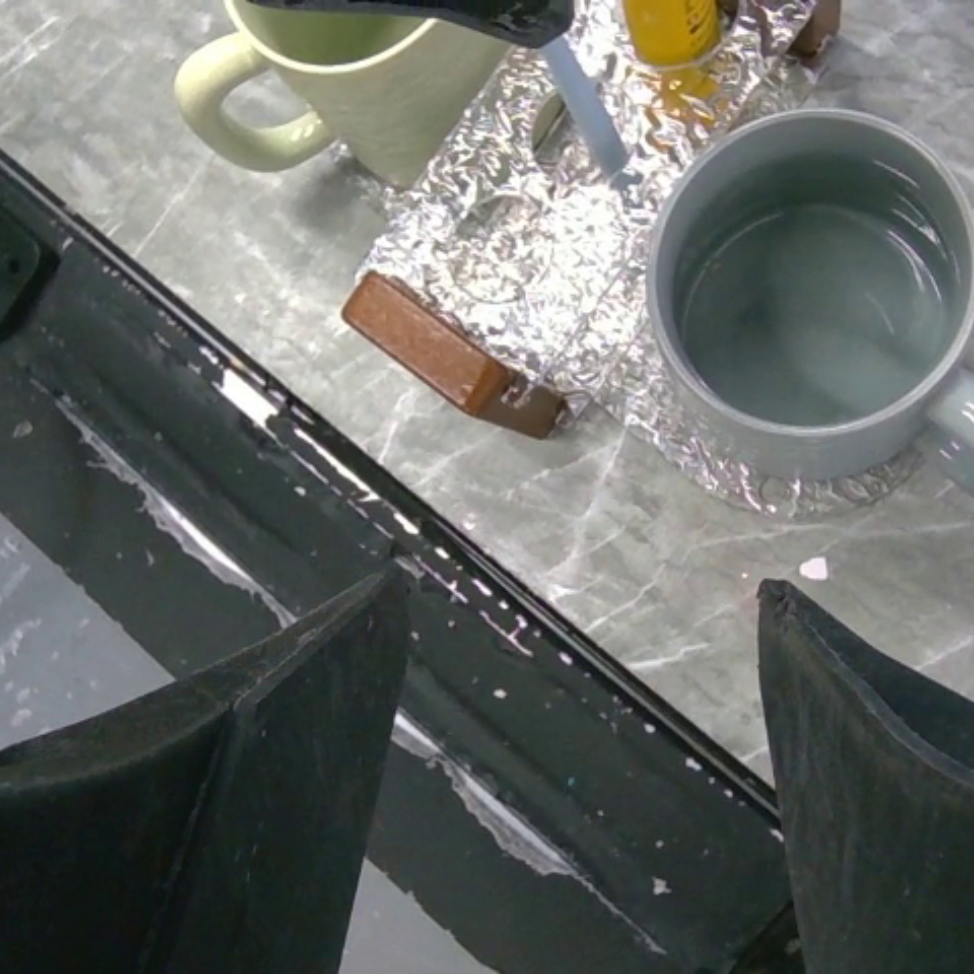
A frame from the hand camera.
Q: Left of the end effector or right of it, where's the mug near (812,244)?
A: right
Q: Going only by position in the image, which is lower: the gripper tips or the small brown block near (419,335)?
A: the gripper tips
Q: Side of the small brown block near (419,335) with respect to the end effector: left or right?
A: left
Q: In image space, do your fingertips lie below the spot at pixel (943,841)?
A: no
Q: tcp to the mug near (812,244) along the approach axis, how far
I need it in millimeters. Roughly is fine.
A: 181 millimetres
